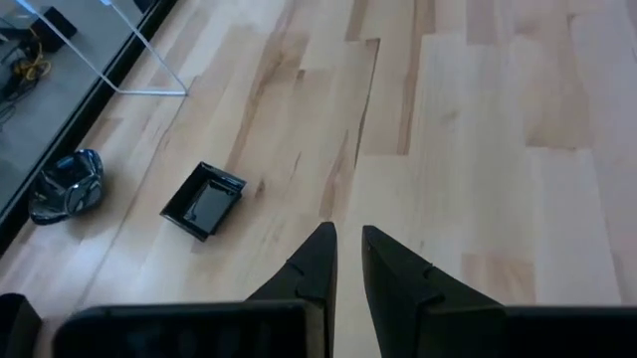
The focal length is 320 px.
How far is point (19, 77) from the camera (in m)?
2.513
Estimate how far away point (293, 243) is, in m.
0.262
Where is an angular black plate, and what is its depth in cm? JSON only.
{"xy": [197, 208], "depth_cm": 29.5}
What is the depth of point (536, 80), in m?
0.280
